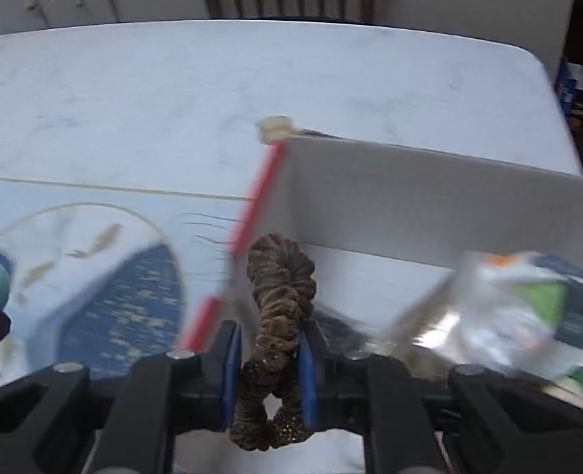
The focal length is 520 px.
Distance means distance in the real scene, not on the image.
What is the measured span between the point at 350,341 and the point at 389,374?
0.818ft

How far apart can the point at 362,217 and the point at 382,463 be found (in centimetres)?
30.7

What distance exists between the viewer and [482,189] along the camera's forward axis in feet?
1.026

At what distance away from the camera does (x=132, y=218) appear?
17.68 inches

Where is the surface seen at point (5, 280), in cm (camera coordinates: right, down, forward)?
(-12.8, 2.1, 20.7)

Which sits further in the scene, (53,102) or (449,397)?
(53,102)

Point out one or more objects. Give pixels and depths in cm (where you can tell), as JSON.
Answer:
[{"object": "marble table", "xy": [142, 100], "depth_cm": 55.8}, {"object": "brown beaded bracelet", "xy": [277, 293]}]

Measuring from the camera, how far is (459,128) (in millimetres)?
475

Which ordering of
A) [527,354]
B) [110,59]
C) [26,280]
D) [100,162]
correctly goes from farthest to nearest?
[110,59]
[100,162]
[26,280]
[527,354]

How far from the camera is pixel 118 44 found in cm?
64.6

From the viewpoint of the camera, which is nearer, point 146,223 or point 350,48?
point 146,223

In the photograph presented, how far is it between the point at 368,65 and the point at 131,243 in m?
0.319

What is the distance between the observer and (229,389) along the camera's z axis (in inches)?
3.89

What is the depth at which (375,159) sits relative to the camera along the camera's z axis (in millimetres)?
321

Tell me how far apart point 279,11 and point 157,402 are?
1322mm

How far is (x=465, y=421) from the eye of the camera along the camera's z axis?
3.23 inches

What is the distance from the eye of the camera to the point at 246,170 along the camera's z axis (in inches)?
18.51

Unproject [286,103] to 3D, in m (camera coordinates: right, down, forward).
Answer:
(-0.005, -0.138, 0.523)
